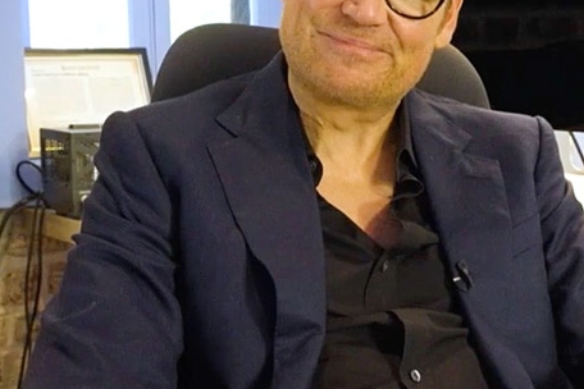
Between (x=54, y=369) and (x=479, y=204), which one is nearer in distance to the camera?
(x=54, y=369)

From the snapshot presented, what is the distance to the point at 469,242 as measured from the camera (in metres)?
1.36

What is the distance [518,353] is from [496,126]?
1.06 ft

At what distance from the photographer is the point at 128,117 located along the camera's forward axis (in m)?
1.32

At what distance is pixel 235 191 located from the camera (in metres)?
1.28

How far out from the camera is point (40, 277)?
244cm

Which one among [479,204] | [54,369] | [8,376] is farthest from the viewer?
[8,376]

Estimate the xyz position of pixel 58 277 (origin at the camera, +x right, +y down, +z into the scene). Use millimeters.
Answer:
(-532, 188, 2496)

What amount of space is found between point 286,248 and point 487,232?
0.91 ft

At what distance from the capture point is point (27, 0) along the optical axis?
260 centimetres

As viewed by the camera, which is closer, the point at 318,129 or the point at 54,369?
the point at 54,369

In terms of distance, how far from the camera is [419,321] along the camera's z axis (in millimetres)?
1299

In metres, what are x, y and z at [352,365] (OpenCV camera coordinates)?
(0.07, 0.21, 1.28)

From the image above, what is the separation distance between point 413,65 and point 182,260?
0.38m

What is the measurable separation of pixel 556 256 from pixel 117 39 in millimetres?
1641

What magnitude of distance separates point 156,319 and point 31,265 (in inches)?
50.3

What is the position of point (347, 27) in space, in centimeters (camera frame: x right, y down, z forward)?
(7, -21, 131)

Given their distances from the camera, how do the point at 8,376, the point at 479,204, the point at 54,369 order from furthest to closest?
1. the point at 8,376
2. the point at 479,204
3. the point at 54,369

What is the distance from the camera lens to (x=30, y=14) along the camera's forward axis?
261 cm

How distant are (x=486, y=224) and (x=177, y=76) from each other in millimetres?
474

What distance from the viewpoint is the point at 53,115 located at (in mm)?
2468

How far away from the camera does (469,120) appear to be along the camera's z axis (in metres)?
1.48
